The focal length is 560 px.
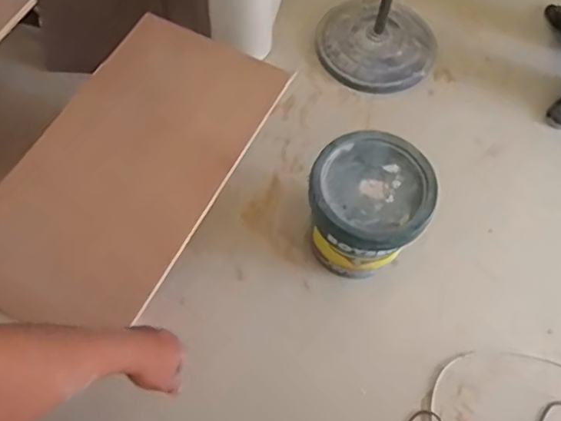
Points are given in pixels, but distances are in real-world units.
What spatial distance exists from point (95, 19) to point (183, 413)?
1.302 m

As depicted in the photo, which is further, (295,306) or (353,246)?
(295,306)

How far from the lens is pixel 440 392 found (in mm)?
1423

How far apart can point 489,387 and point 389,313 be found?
1.007 ft

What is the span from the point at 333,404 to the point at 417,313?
32.6cm

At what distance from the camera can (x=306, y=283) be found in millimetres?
1523

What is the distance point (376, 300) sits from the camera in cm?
150.7

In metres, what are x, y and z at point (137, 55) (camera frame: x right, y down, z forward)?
(-0.343, -0.372, 1.361)

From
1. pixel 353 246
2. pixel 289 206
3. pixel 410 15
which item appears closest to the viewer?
pixel 353 246

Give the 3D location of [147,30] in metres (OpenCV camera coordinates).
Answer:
(-0.328, -0.445, 1.401)

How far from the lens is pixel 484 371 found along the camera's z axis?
145.8 centimetres

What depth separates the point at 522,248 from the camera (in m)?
1.610

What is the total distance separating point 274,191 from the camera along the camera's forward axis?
5.644 ft

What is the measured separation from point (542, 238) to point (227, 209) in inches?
35.58

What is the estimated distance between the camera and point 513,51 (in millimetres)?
2001

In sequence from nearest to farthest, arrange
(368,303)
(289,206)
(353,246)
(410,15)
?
(353,246) → (368,303) → (289,206) → (410,15)

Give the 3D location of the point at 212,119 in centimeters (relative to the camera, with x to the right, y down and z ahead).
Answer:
(-15.5, -20.6, 128.7)

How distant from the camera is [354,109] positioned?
179.9cm

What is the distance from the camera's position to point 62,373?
1.723ft

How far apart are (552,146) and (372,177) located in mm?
759

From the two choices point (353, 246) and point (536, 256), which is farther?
point (536, 256)

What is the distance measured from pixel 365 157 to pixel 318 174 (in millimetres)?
125

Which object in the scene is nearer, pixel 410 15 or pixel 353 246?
pixel 353 246
